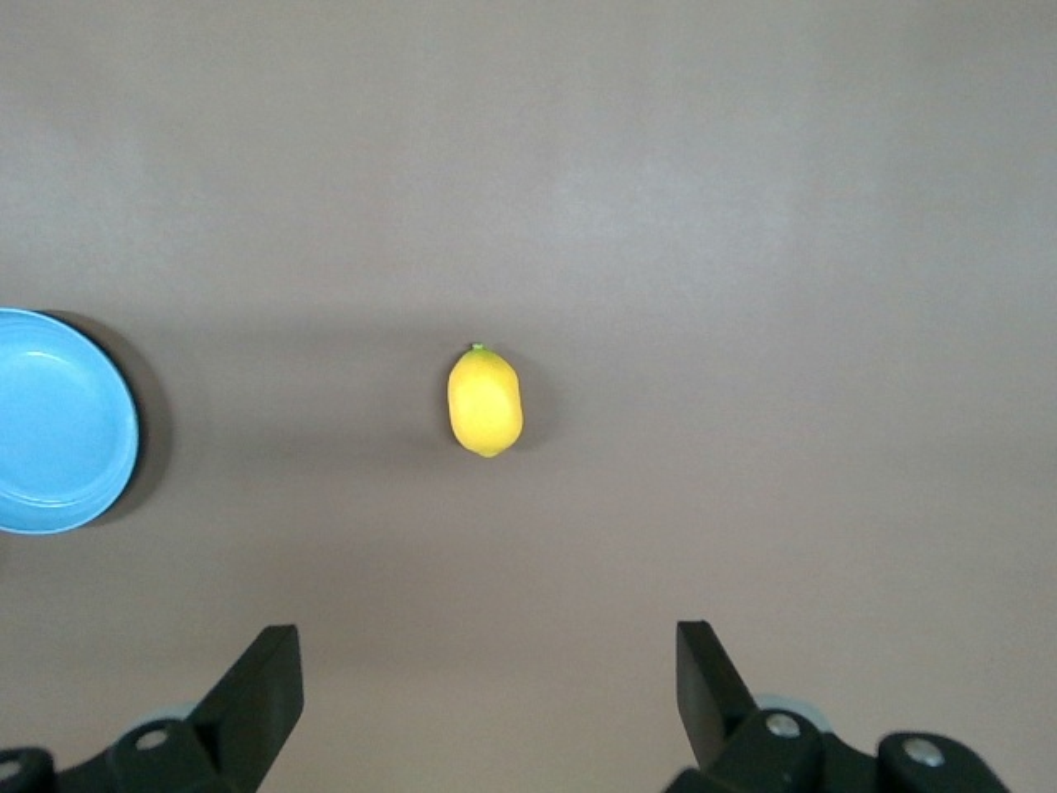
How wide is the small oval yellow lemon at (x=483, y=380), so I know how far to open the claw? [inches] Something like 2.2 inches.
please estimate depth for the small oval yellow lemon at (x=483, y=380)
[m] 0.499 meters, roughly.
